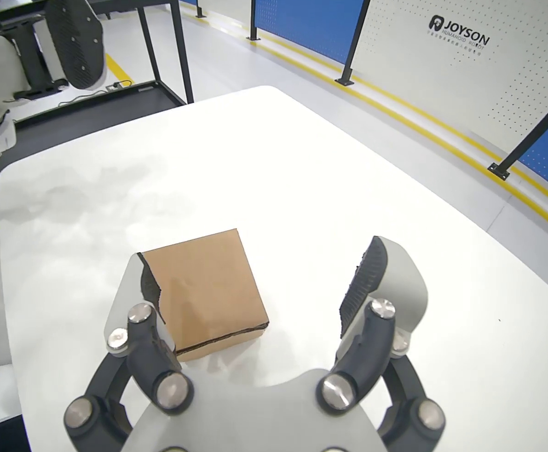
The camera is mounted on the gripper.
Is point <249, 160> farther from the camera than the carton at <206, 287>? Yes
Could you work out the distance between point <397, 177> and point <249, 160>? 0.273 m
So how far is point <337, 307> from the carton at <206, 287>? 0.162 m
Depth reading at point <396, 110>? 1.877 m
which one closer to camera, point <147, 273> or point <385, 46>? Point <147, 273>
I'm trying to figure out if point <337, 307> or point <63, 200> is closer to the camera. Which? Point <337, 307>
Find the depth of point <397, 177>. 0.413 m
